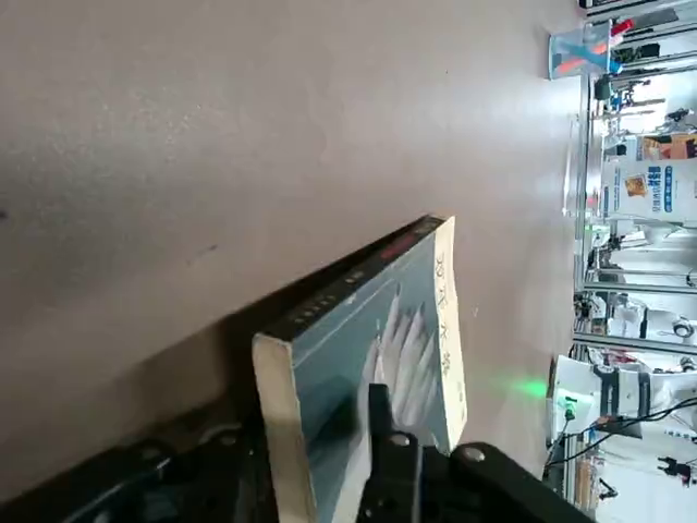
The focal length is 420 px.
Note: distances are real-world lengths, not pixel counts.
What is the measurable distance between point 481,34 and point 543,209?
50.8 centimetres

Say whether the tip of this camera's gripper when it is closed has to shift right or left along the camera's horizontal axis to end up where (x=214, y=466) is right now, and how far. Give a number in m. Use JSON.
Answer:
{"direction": "left", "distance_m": 0.023}

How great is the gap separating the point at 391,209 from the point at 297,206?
0.282 feet

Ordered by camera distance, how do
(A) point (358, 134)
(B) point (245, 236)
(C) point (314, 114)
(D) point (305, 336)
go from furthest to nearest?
(A) point (358, 134)
(C) point (314, 114)
(B) point (245, 236)
(D) point (305, 336)

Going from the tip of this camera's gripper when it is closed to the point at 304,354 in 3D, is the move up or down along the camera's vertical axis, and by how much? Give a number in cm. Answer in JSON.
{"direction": "up", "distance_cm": 2.6}

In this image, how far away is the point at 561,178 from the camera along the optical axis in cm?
107.9

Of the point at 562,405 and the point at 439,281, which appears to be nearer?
the point at 439,281

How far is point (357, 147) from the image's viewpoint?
20.8 cm

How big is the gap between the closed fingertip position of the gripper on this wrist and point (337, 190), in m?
0.094

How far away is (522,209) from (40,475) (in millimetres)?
617

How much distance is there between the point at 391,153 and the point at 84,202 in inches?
6.75

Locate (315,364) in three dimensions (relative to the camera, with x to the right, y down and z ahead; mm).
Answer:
(-10, 28, 124)

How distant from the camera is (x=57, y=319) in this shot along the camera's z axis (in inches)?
3.81

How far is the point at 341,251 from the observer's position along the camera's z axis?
19.9 centimetres

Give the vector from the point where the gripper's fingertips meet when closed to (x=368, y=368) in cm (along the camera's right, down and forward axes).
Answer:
(1.5, -1.2, 0.5)

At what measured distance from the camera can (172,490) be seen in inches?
3.71

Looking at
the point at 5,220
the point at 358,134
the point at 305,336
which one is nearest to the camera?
the point at 5,220

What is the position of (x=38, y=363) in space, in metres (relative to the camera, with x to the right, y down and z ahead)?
(-0.070, 0.022, 0.094)

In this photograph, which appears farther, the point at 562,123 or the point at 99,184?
the point at 562,123

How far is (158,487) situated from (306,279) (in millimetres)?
96

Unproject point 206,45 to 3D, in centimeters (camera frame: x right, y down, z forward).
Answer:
(-4.4, -6.8, 12.9)

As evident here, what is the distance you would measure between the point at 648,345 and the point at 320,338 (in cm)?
186.7

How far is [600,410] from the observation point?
102.1 centimetres

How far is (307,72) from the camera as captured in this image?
17.1 cm

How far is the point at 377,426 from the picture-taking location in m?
0.117

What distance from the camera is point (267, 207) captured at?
155 mm
